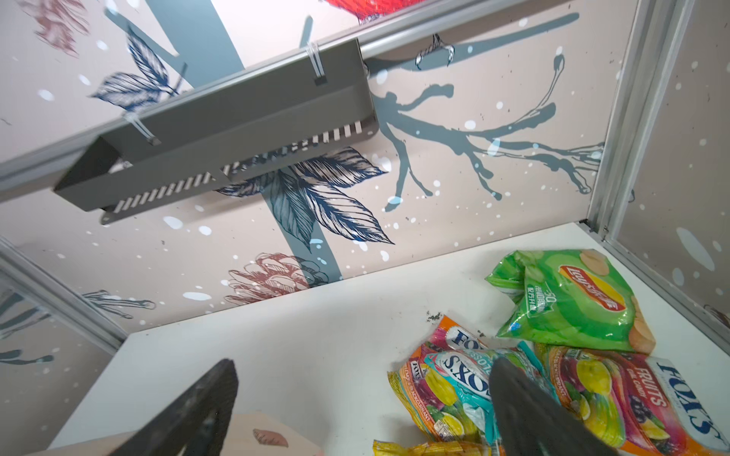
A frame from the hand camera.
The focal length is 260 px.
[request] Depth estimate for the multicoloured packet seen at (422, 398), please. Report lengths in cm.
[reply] 34.3cm
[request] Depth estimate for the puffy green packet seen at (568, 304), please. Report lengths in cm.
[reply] 32.8cm
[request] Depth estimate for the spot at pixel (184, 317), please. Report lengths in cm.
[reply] 67.5cm
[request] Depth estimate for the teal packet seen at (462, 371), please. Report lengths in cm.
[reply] 30.5cm
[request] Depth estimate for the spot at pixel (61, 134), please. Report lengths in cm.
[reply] 42.8cm
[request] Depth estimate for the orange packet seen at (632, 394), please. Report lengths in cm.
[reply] 27.0cm
